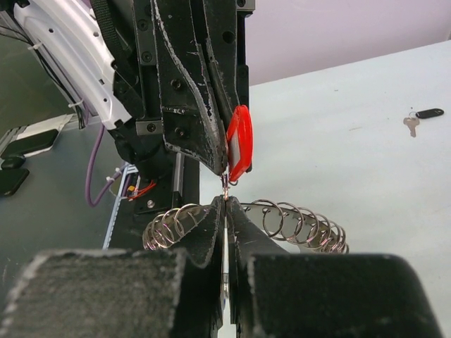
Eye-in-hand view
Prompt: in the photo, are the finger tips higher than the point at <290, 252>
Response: yes

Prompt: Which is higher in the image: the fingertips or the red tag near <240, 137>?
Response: the red tag near <240, 137>

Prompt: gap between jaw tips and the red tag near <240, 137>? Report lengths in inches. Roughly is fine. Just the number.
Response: 2

